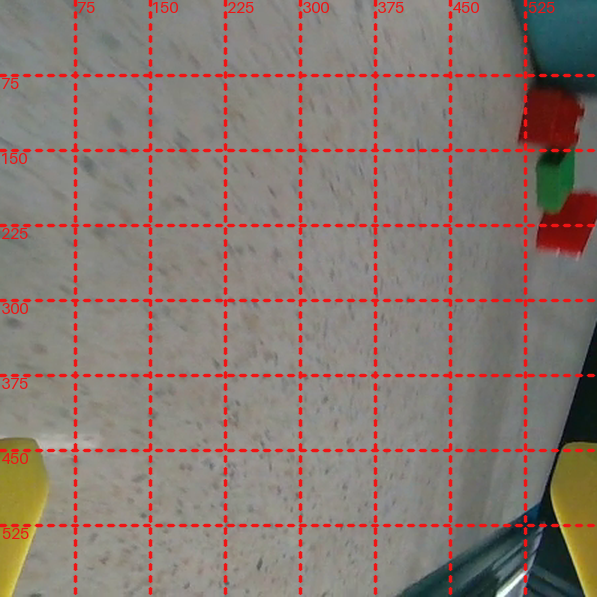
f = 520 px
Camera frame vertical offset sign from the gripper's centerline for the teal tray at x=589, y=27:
up
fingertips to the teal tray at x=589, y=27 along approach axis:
8 in
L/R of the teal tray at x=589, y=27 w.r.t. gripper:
right
